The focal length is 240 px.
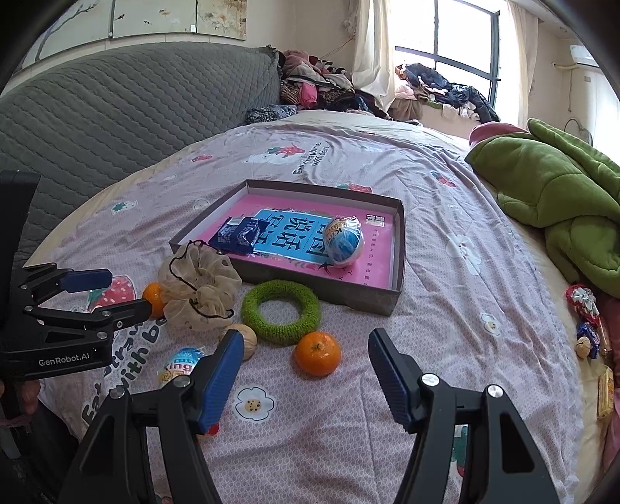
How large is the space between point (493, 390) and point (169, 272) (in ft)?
0.87

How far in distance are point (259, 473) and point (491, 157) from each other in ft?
2.91

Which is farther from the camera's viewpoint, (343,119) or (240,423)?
(343,119)

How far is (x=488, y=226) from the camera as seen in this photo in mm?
376

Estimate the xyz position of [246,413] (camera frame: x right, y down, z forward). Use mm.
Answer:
(-50, 117, 166)

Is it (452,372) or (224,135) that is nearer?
(452,372)

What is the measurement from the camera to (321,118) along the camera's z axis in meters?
1.19

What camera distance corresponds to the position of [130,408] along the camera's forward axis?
0.06 metres

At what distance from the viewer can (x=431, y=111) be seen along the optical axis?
1956mm

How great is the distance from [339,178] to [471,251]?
1.057 feet

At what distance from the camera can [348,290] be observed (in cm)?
23.7

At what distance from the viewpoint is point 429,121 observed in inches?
80.32

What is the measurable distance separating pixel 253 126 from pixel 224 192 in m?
0.73

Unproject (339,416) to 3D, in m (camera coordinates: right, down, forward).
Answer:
(0.025, 0.116, 0.164)

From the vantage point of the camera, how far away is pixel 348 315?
24.4 cm

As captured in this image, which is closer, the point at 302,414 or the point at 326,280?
the point at 302,414

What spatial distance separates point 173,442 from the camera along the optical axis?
46mm

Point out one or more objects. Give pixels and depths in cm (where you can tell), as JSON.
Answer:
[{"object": "blue snack packet", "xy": [236, 232], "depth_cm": 30.7}, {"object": "small blue packet", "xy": [182, 364], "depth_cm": 15.3}, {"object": "grey quilted headboard", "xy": [116, 116]}, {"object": "walnut", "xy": [246, 341]}, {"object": "shallow grey box", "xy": [360, 298], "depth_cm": 23.9}, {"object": "wrapped toy egg", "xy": [343, 240], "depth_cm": 25.9}]
